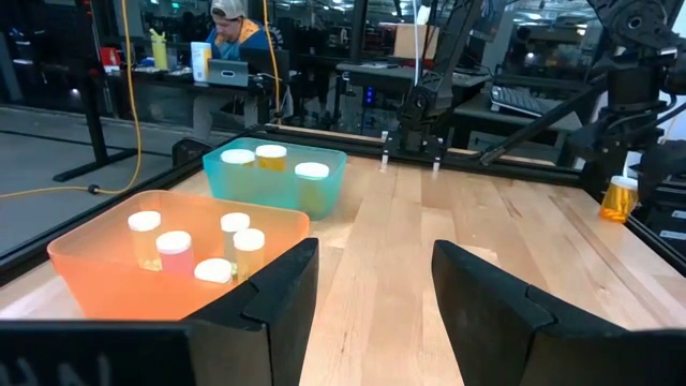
Where is the small bottle near (175, 242) left-right relative to the gripper fingers, and how far in centimetres? Number only. Use signs: + is left. 15.6
What lateral correction lines the TCP up with the teal bin near (303, 191) in centimetres? Number only. Use signs: + is left. 6.7
Tell me the along-axis distance from the gripper's tips to the teal bin near (303, 191). Measure in centimetres. Number only. 33.8
Tell me if the white cap near (144, 220) is further right than the fingers. Nope.
How far does the hand need to go straight ahead to be even with the small bottle near (175, 242) in centimetres? Number only. 16.5
From where this photo was taken, how far away is the orange bin near (120, 291) in centimetres? Number only. 26.5
How far does the hand need to go straight ahead to be even with the white cap near (144, 220) in centimetres? Number only. 19.6
left or right of the gripper, the orange bin near (120, 291)? left
